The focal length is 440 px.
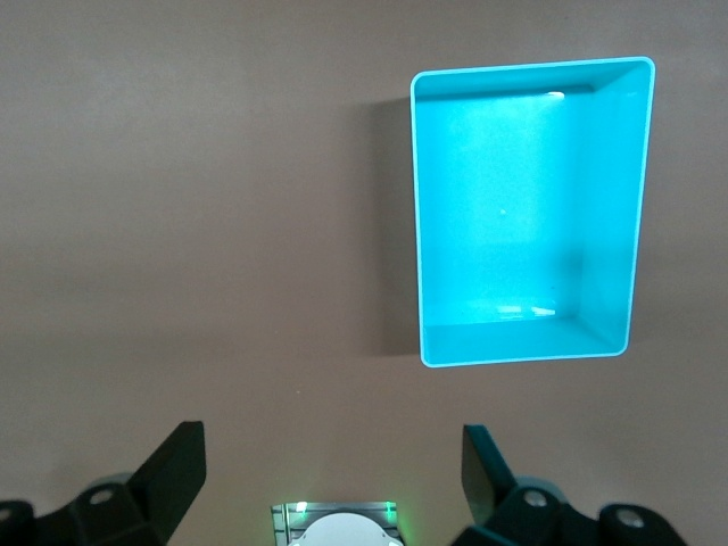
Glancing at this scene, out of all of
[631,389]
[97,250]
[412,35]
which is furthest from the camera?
[631,389]

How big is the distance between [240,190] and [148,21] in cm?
21.6

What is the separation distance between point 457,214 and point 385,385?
0.260m

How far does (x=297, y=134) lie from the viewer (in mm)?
541

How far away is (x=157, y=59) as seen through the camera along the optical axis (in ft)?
1.698

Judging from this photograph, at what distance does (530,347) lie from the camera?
0.536m

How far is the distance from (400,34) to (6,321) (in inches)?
25.41

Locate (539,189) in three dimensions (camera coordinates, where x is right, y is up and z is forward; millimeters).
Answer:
(221, 109, 561)

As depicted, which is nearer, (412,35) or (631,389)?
(412,35)

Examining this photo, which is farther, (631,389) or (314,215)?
(631,389)

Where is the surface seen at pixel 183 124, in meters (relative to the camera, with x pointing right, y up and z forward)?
(-0.225, 0.184, 0.537)

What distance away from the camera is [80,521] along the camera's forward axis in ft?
0.319

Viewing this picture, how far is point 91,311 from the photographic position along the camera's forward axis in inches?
23.58

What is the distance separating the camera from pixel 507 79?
0.475 meters

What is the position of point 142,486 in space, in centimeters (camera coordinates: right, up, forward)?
(-5.8, -5.5, 11.3)

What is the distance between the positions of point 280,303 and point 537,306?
35.1 centimetres

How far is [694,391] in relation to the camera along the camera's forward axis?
2.084ft

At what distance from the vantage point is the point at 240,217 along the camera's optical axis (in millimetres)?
567

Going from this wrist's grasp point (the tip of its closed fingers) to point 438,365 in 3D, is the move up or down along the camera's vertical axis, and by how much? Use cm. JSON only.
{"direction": "down", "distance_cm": 4.7}

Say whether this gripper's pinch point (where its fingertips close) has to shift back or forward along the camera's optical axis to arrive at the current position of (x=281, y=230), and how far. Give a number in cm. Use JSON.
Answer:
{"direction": "forward", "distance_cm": 40.8}

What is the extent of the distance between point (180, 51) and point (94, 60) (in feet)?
0.338

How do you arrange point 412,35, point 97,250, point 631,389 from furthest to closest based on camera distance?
point 631,389 > point 97,250 > point 412,35

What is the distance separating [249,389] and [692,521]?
0.726 m

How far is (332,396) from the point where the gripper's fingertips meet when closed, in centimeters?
48.7

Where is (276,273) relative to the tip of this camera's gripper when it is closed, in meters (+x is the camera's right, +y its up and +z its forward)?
(-0.109, 0.061, 0.423)

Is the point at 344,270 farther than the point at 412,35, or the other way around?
the point at 344,270

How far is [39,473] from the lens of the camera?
0.667 metres
